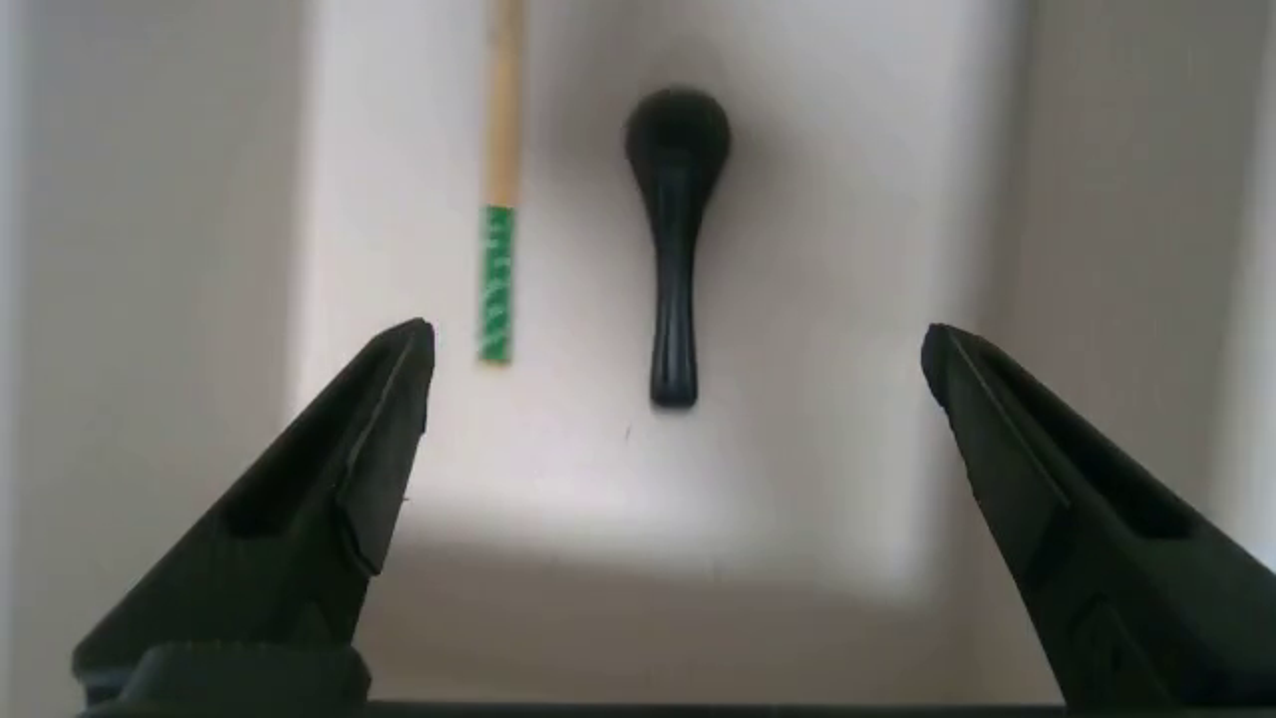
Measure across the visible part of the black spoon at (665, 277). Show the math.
Physical size ≈ 14.3 cm
Edges: (654, 402), (682, 89)
Size in the image = √((682 − 654)² + (402 − 89)²) = 314 px
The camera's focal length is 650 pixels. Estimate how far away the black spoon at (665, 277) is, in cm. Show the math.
Depth = focal length × physical size ÷ size in the image = 650 × 14.3 ÷ 314 = 29.6 cm
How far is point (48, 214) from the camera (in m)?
0.201
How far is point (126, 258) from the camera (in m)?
0.226
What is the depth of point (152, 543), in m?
0.248
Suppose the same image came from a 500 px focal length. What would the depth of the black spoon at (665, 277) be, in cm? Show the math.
Depth = focal length × physical size ÷ size in the image = 500 × 14.3 ÷ 314 = 22.8 cm
